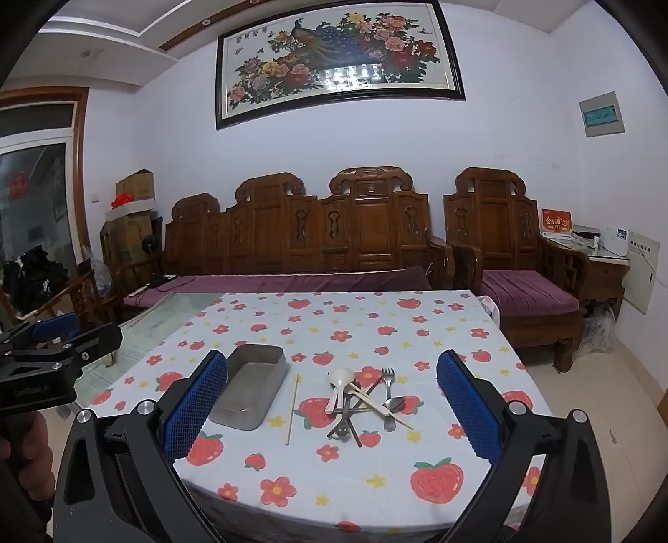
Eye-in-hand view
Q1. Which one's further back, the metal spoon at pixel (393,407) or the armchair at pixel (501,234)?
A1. the armchair

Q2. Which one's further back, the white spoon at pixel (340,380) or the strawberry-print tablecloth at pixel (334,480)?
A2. the white spoon

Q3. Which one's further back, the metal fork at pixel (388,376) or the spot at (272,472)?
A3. the metal fork at pixel (388,376)

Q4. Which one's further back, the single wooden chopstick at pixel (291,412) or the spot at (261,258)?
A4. the spot at (261,258)

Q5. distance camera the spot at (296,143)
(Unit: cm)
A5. 156.0 centimetres

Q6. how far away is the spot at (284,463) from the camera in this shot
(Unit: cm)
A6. 32.5 centimetres

